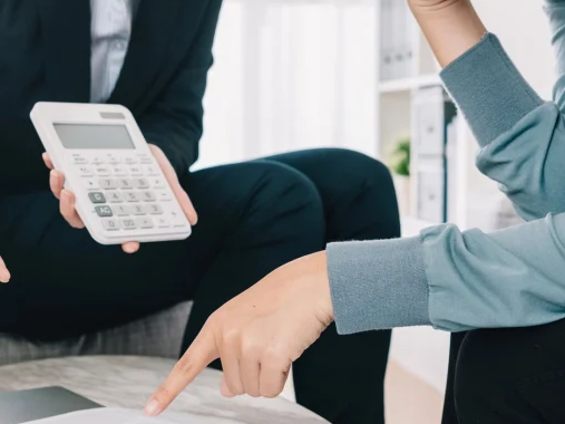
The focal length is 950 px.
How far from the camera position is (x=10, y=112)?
1159 millimetres

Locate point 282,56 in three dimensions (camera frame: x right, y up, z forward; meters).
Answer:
(0.00, 0.51, 3.15)

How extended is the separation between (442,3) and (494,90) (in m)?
0.09

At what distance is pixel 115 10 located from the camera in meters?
1.21

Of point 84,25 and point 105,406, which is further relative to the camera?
point 84,25

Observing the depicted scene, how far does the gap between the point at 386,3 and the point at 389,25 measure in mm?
71

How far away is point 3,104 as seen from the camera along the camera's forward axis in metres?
1.16

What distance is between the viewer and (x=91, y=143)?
1024mm

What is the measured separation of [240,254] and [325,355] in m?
0.16

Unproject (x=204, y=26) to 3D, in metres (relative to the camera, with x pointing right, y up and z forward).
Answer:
(-0.11, 0.26, 1.33)

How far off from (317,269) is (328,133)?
262 cm

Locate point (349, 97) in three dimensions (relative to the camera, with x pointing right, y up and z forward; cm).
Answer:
(23, 38, 322)

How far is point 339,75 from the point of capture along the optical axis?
10.4ft

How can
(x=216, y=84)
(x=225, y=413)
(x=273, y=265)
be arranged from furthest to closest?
(x=216, y=84) → (x=273, y=265) → (x=225, y=413)

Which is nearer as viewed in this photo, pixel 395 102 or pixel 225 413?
pixel 225 413

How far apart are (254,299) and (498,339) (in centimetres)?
15

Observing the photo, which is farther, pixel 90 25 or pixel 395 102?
pixel 395 102

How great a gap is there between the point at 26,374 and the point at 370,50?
2.48 meters

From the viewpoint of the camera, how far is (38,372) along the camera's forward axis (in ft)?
3.03

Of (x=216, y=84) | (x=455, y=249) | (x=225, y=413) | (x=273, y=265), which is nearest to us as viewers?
(x=455, y=249)

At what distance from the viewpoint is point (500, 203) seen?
177 centimetres

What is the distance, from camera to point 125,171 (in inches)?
39.7

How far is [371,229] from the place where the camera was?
1.14 metres
